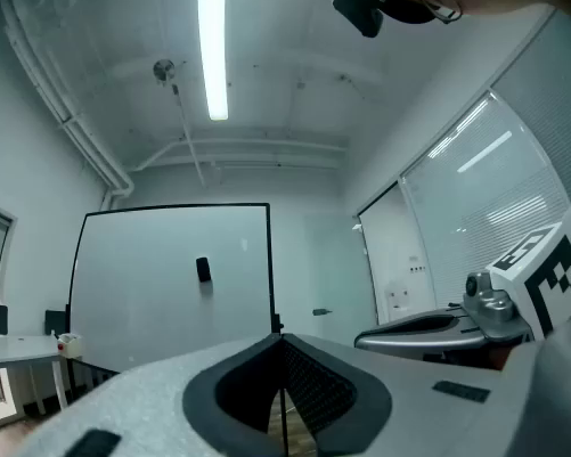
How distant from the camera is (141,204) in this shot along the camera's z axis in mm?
2131

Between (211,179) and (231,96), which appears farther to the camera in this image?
(211,179)

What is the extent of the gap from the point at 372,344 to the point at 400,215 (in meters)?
2.105

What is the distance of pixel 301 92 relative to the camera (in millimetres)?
1884

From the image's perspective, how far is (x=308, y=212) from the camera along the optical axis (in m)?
2.522

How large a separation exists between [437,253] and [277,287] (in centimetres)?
175.9

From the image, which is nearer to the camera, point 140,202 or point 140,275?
point 140,275

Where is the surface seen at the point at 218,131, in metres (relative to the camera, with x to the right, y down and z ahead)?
(-0.961, -1.441, 2.294)

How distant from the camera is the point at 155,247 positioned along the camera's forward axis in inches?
28.54

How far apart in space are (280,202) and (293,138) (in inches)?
40.42

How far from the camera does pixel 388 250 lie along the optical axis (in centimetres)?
197.1

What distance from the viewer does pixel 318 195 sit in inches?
105.64

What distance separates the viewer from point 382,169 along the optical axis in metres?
1.971

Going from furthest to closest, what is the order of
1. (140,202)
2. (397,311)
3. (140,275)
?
(140,202)
(397,311)
(140,275)

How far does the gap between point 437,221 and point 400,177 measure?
0.637 meters

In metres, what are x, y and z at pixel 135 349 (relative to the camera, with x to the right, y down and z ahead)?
(-0.695, 0.534, 0.509)

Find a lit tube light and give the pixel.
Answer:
[212,51]

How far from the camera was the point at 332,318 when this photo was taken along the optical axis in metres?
1.950
